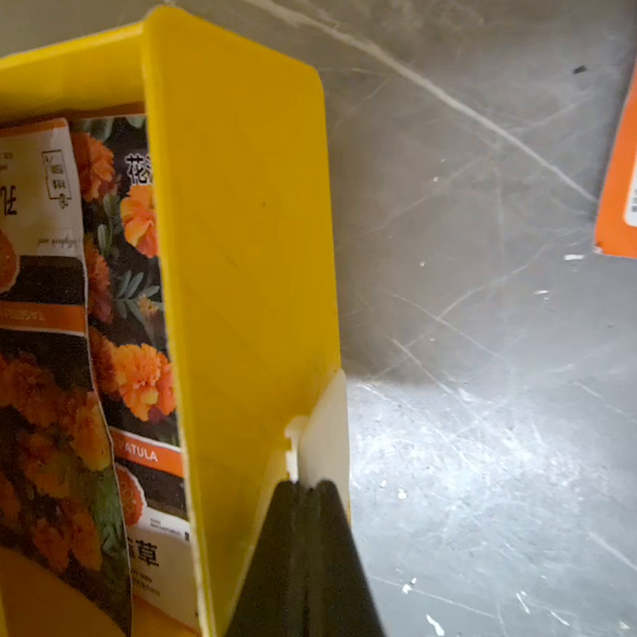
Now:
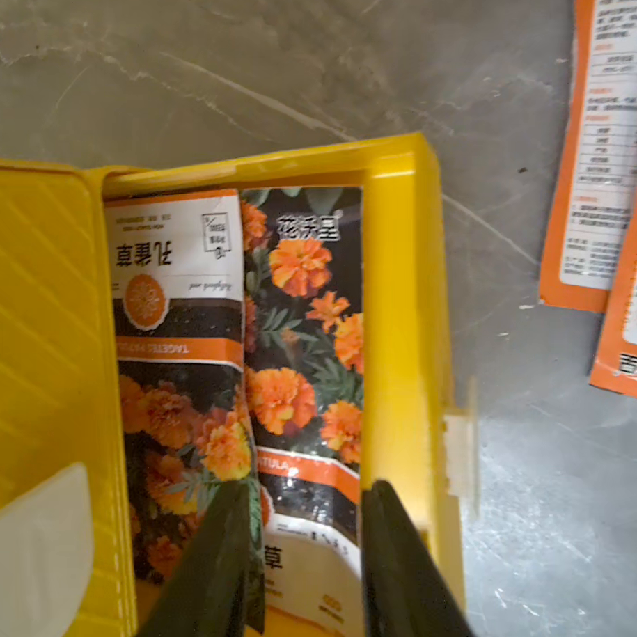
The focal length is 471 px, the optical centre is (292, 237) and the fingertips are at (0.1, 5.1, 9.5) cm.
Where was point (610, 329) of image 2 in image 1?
out of view
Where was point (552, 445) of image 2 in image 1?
[600, 432]
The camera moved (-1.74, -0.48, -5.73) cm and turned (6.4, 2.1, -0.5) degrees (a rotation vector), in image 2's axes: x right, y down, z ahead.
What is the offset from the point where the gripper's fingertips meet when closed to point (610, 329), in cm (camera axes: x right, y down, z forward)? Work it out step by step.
Same point in image 1: out of view, so can't triangulate
Estimated depth ≈ 22.0 cm
Right of the camera ≈ 14.8 cm
Down from the camera ≈ 4.0 cm
From the fingertips = (right, down, depth) − fingertips = (14.8, 4.0, 22.0) − (0.1, 5.1, 9.5) = (14.7, -1.1, 12.5) cm
Between the fingers? no
